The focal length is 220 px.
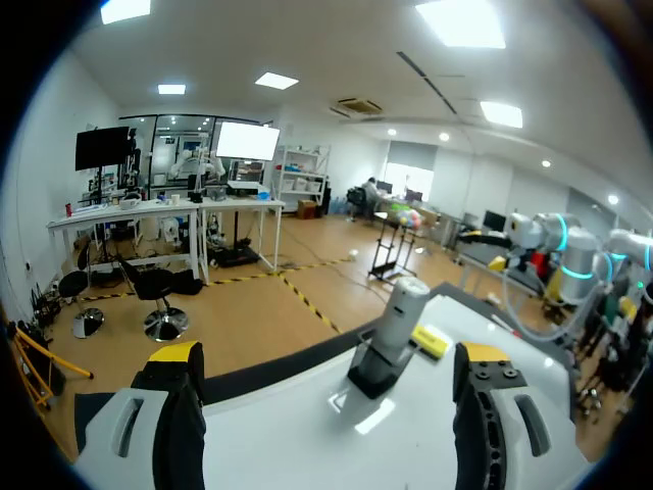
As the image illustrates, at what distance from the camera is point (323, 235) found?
3742mm

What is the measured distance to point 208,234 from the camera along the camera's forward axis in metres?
2.490

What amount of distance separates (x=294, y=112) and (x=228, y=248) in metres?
3.502

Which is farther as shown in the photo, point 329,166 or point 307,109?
point 329,166

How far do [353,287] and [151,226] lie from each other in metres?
3.217

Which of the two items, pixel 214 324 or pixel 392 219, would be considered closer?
pixel 214 324

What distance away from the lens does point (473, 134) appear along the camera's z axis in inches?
114.72

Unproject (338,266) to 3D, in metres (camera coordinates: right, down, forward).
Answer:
(0.080, 0.177, 2.655)

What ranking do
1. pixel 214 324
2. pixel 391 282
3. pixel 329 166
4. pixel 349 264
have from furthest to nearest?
1. pixel 329 166
2. pixel 349 264
3. pixel 391 282
4. pixel 214 324

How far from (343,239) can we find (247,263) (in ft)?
6.192

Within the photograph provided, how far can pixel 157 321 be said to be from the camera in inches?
43.08

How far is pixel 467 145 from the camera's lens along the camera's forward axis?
3.580m

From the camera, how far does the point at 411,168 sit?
16.488ft

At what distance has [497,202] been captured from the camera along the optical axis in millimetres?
3553

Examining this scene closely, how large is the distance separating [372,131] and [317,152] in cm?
165.1

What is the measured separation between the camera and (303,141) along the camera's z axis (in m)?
4.457

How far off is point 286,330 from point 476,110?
145.92 inches

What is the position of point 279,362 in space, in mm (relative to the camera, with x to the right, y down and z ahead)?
(-92, 193, 336)

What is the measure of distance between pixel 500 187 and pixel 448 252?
1.936 metres

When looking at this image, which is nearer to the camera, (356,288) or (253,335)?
(253,335)

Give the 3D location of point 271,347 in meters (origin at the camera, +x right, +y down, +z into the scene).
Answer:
(-0.392, 0.624, 1.286)

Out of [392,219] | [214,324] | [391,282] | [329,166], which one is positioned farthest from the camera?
[329,166]

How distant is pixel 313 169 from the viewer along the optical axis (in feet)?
15.958
